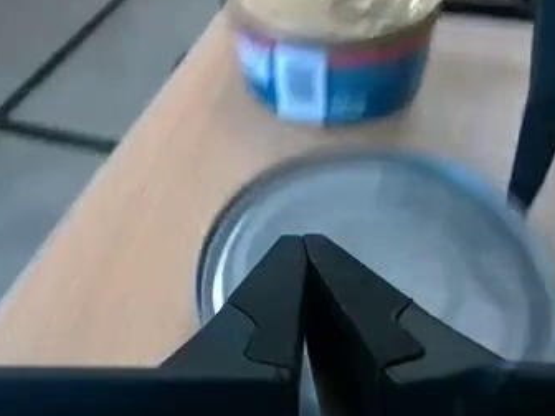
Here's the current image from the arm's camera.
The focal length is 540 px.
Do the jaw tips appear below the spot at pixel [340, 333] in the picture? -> No.
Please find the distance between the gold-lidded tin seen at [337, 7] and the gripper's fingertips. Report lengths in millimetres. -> Looks like 124 millimetres.
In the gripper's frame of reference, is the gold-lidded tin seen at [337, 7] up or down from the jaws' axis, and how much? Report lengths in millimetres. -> It's 44 millimetres up.
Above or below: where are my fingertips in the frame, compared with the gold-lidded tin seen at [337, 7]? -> The fingertips appear below the gold-lidded tin seen at [337, 7] in the frame.
